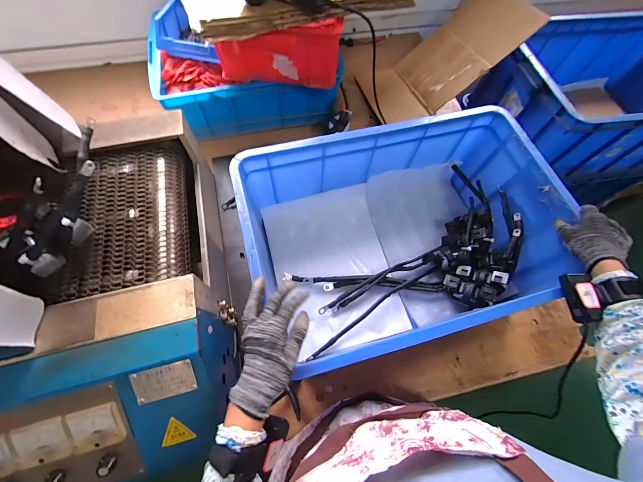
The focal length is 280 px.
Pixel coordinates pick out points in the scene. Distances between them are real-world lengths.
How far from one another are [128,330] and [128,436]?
0.500ft

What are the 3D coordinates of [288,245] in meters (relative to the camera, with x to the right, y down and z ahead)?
(-0.085, 0.012, 0.720)

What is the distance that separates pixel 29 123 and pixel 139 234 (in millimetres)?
265

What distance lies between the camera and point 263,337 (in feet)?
1.18

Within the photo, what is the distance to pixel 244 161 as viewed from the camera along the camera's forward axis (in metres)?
0.54

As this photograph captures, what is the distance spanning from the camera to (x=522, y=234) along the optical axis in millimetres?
638

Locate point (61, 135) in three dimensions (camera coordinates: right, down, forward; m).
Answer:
(-0.510, -0.207, 0.546)

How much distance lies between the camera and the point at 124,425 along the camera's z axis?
0.40 m

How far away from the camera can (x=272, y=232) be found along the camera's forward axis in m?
0.72

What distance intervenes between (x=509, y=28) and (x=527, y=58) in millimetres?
119

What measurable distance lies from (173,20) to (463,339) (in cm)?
115.0

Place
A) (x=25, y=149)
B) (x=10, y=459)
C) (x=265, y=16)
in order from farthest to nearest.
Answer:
(x=265, y=16)
(x=25, y=149)
(x=10, y=459)

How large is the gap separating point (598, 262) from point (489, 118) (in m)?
0.37

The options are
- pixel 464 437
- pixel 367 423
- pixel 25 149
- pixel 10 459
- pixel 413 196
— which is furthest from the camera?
pixel 413 196

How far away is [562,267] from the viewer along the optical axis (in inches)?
22.78

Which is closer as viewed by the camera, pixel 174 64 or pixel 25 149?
pixel 25 149

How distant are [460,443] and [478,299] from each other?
0.43 m

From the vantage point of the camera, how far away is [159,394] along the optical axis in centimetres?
40.1

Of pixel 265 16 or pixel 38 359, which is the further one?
pixel 265 16

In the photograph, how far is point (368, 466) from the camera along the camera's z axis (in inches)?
8.73

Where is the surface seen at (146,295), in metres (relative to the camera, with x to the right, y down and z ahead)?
(-0.272, 0.085, 0.434)

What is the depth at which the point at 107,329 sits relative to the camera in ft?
1.34
